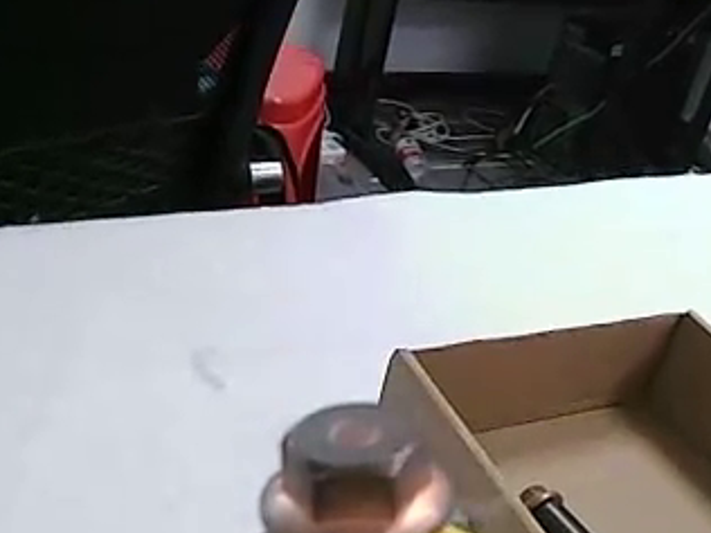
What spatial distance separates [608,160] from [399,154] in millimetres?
613

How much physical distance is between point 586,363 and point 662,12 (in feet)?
7.46

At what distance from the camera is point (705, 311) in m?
0.58

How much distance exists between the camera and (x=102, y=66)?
2.128 ft

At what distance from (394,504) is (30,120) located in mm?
577

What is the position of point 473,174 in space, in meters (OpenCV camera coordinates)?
(0.284, -0.221, 2.441)

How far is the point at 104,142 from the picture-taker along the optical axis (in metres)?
0.70

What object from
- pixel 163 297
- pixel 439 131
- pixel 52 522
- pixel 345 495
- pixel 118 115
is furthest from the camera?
pixel 439 131

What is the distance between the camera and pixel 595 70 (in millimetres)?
2632

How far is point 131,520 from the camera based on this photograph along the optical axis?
0.34 meters

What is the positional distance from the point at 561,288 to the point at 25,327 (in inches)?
11.58

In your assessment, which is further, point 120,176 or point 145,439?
point 120,176

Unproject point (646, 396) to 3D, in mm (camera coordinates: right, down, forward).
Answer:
(133, 60, 456)

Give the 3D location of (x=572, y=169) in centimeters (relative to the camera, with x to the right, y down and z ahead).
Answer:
(56.4, -25.1, 262.5)

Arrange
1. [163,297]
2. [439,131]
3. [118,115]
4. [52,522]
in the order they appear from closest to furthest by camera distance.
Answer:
[52,522] → [163,297] → [118,115] → [439,131]

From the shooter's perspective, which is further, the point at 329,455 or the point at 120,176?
the point at 120,176

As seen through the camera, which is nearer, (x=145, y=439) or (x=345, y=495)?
(x=345, y=495)

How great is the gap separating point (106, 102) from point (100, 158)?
45mm

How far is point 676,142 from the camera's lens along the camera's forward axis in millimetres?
2630

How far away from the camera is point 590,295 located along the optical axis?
571mm

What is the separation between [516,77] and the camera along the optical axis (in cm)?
295.2

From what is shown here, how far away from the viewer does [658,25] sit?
2.52 m

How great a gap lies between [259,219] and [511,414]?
17.3cm
